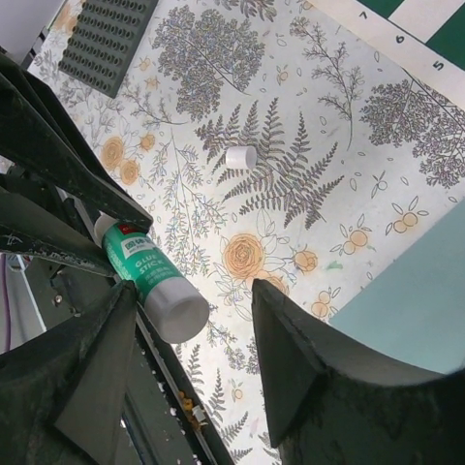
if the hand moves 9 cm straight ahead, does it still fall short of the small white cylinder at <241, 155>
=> Yes
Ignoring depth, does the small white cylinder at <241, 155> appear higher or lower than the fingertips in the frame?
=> Higher
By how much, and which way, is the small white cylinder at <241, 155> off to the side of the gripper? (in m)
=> Right: 0.04 m
